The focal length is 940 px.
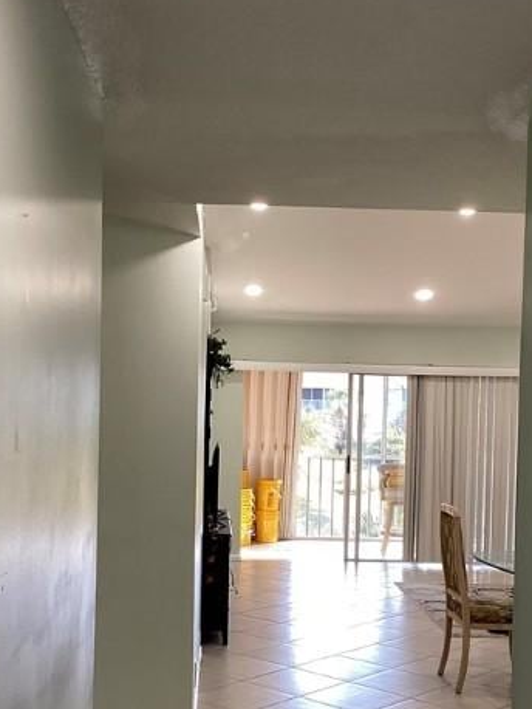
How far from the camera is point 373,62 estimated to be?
76.7 inches

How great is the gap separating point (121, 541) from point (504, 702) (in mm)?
2663

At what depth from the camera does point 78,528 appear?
202 centimetres

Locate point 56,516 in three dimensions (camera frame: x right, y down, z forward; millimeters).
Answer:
(-388, 299, 1733)

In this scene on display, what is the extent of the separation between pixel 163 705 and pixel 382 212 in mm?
2624

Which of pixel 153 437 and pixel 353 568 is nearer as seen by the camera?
pixel 153 437

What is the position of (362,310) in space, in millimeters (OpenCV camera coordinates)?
(890, -399, 8707)

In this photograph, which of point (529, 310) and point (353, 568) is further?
point (353, 568)

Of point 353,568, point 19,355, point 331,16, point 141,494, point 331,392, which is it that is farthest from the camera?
point 331,392

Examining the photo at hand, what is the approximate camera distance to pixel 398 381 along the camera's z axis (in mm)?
10237

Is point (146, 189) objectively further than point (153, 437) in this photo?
No

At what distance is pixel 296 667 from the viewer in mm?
5604

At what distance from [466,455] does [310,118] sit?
24.3ft

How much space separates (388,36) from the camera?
1.82 metres

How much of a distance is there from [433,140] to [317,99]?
1.32 feet

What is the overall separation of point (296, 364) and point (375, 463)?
72.9 inches

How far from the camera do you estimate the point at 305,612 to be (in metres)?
7.20

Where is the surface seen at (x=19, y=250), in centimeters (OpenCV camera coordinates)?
(-35, -15, 137)

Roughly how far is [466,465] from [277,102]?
752cm

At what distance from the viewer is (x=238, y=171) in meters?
2.82

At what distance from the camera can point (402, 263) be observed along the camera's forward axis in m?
6.34

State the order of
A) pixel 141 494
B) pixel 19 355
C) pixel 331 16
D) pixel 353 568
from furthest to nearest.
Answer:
pixel 353 568 → pixel 141 494 → pixel 331 16 → pixel 19 355

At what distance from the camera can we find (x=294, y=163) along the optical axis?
2.70 m
